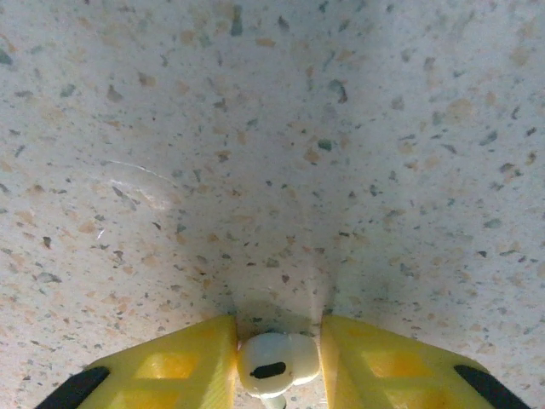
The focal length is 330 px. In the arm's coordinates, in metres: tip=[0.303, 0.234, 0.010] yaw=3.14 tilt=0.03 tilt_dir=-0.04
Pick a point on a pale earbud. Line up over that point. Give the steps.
Pale earbud: pixel (275, 361)
Going straight down, the gripper lands at: (278, 331)
Error right in the image ~ 0.000 m
Error up in the image ~ -0.001 m
Image right, in the arm's axes = (cos(yaw), sin(yaw)) = (cos(3.14), sin(3.14)) = (-1.000, 0.002)
Image up, in the arm's axes = (-sin(yaw), cos(yaw)) = (-0.002, -1.000)
Move = error right * image right + error up * image up = 0.000 * (-1.000, 0.002) + (-0.001) * (-0.002, -1.000) = (0.000, 0.001) m
Goal = tip + move = (0.303, 0.234) + (0.000, 0.001) = (0.303, 0.235) m
Length of the move = sqrt(0.000**2 + 0.001**2) = 0.001 m
Lined up already (within 0.02 m)? 0.001 < 0.02, so yes
